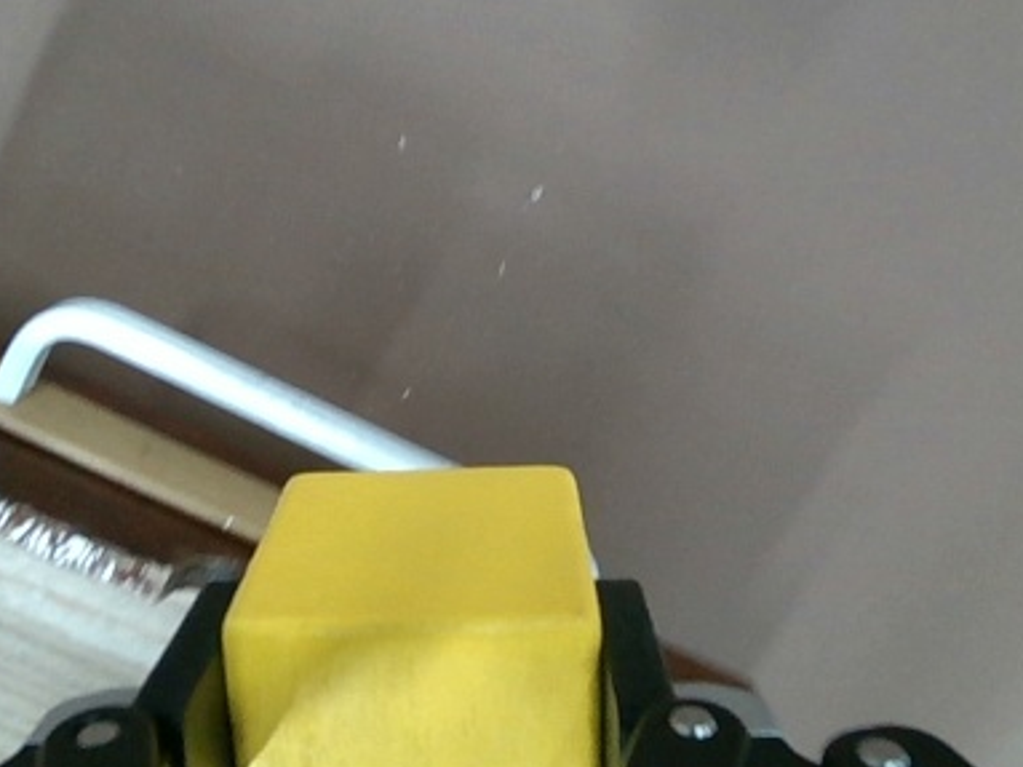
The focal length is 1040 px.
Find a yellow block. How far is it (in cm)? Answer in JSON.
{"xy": [415, 624], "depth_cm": 13.4}
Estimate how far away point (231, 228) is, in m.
0.40
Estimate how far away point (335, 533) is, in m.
0.16
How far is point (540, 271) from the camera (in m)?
0.41
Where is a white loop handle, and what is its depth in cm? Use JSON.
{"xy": [89, 322], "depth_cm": 25.6}
